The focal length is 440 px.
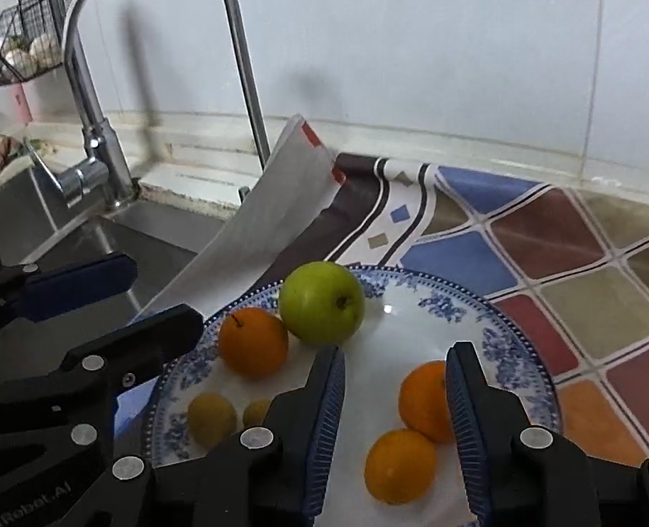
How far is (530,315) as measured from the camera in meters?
0.249

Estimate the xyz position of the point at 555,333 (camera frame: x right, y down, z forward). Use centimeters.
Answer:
(13.7, 4.4, 23.4)

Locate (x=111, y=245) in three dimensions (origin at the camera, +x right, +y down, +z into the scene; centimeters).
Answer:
(-23.7, -1.7, 44.4)

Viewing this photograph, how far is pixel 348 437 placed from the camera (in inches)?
8.29

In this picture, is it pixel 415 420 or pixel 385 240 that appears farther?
pixel 385 240

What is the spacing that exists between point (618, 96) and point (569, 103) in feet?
0.119

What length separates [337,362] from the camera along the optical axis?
11.6 centimetres

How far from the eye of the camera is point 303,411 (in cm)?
9.4

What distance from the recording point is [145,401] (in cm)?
25.9

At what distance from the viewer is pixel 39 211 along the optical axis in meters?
0.556

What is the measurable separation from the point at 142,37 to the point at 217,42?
13.6cm

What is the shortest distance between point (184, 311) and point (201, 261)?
0.499ft

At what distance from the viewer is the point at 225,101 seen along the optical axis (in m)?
0.442

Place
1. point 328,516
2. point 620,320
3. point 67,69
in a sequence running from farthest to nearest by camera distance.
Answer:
point 67,69 > point 620,320 > point 328,516

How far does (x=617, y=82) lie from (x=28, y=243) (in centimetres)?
65.3

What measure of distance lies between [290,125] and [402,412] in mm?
230

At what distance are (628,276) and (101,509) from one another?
0.319 metres

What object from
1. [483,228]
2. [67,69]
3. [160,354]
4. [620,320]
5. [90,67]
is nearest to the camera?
[160,354]

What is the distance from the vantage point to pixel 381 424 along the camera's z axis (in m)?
0.212

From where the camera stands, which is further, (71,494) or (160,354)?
(160,354)

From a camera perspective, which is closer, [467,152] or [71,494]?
[71,494]

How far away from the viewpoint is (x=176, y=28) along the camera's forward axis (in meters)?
0.413

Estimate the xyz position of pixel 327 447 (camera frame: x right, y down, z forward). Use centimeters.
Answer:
(0.0, 4.0, 9.1)
